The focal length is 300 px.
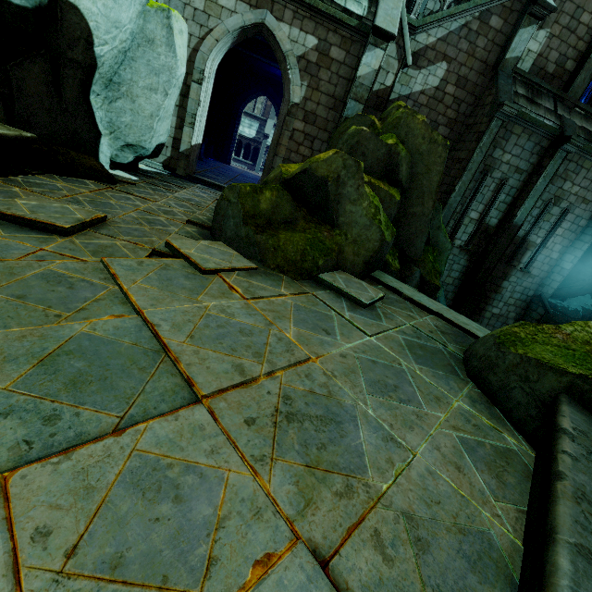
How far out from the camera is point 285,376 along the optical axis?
8.96 ft

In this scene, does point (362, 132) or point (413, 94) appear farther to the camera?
point (413, 94)

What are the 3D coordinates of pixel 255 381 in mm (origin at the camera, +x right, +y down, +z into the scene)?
(-344, 732, 2531)

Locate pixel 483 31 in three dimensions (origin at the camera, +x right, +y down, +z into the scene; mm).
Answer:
(6832, -9633, 10797)

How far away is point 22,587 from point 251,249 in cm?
457

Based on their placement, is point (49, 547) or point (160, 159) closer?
point (49, 547)

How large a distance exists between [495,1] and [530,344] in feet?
43.9

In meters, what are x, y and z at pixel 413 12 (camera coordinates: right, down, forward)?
(4.07, -9.87, 10.30)

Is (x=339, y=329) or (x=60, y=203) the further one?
(x=60, y=203)

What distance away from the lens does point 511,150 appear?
1168cm

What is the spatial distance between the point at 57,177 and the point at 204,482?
6.87m

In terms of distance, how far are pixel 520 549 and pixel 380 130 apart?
976 cm

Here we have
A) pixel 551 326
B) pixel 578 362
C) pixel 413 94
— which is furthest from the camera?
pixel 413 94

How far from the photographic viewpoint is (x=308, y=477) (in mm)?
1910

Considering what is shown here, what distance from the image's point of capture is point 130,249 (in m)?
4.20

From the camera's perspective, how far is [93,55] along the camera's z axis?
6234mm

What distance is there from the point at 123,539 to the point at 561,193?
17398 mm

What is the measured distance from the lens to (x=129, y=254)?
4023mm

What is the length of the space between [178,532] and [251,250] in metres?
4.29

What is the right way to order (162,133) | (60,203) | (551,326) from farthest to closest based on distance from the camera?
(162,133), (60,203), (551,326)

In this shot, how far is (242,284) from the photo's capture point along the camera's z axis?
4.12 metres

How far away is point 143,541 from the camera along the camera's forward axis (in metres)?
1.36

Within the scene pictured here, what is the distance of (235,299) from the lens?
372cm
